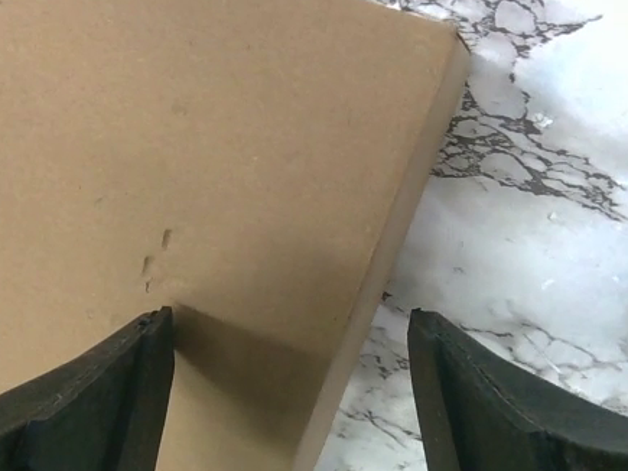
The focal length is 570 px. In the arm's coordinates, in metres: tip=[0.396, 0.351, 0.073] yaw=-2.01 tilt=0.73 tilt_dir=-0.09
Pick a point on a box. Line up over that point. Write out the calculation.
Box: pixel (126, 123)
Going straight down, the gripper lands at: (295, 325)
Error right in the image ≈ -0.041 m
Error up in the image ≈ 0.052 m
Image right, in the arm's axes = (cos(yaw), sin(yaw)) = (cos(-2.01), sin(-2.01)) = (-0.425, -0.905)
Image up, in the arm's axes = (-sin(yaw), cos(yaw)) = (0.905, -0.425)
Move = error right × image right + error up × image up = -0.041 × (-0.425, -0.905) + 0.052 × (0.905, -0.425) = (0.064, 0.015) m
New position = tip + move = (0.396, 0.351) + (0.064, 0.015) = (0.460, 0.366) m
Length of the move = √(0.064² + 0.015²) = 0.066 m
Lined up already (within 0.02 m)? 0.066 ≥ 0.02, so no
